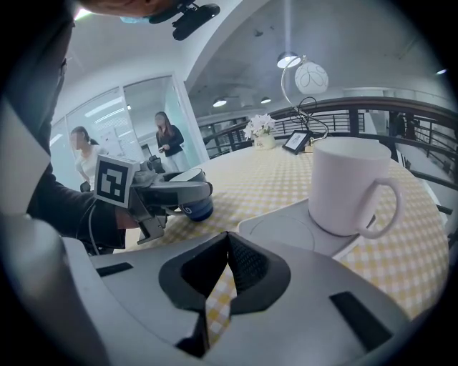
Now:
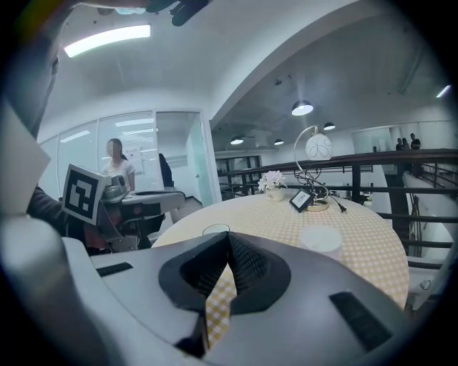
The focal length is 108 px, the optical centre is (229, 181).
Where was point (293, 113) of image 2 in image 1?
[279, 65]
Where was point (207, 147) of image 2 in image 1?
[186, 112]
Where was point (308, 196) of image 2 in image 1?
[303, 135]
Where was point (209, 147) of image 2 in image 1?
[188, 111]
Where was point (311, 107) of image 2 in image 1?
[298, 58]
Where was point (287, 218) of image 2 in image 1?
[282, 163]
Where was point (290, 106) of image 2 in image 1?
[274, 58]
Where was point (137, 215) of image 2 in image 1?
moved
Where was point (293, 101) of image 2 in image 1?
[278, 52]
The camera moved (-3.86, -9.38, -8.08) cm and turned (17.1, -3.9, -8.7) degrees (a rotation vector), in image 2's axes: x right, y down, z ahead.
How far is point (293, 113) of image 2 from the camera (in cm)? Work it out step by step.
Match in image 1: (279, 65)
Lens distortion: too large to triangulate
Depth: about 199.8 cm
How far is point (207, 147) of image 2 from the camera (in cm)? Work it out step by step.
Match in image 1: (186, 112)
Lens distortion: too large to triangulate
Depth: about 200.4 cm
